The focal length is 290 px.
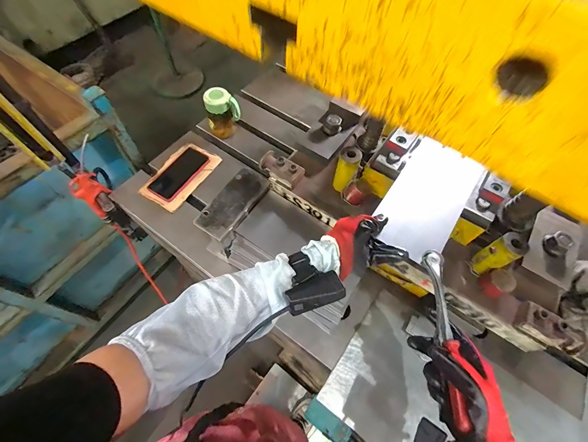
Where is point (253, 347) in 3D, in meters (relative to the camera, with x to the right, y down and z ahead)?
(-0.184, 0.574, 1.340)

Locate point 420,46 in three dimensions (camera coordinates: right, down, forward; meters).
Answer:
(0.067, -0.092, 0.154)

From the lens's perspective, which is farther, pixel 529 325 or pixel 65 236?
pixel 65 236

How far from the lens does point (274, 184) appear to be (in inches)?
25.00

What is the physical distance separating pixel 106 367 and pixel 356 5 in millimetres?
333

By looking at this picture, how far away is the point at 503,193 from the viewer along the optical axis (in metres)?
0.51

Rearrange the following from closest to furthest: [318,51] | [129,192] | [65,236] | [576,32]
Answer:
[576,32] → [318,51] → [129,192] → [65,236]

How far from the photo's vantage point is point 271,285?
36.8 centimetres

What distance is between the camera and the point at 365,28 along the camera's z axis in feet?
0.54

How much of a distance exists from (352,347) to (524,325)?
0.29m

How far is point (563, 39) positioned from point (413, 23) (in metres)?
0.06

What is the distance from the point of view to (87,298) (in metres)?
1.34

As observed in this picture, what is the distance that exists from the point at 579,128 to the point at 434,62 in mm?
75

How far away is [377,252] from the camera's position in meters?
0.46

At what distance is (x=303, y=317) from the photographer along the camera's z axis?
2.039 ft

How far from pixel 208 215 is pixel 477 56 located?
517 millimetres

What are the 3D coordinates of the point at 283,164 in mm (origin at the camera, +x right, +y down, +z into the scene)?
(-21, -115, 598)

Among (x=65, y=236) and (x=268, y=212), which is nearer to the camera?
(x=268, y=212)

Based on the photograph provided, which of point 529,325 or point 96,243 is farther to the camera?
point 96,243

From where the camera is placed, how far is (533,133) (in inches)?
5.99

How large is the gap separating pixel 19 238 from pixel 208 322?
94.0 centimetres

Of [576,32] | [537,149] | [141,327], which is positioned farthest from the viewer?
[141,327]

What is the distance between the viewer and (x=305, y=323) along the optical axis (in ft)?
2.02
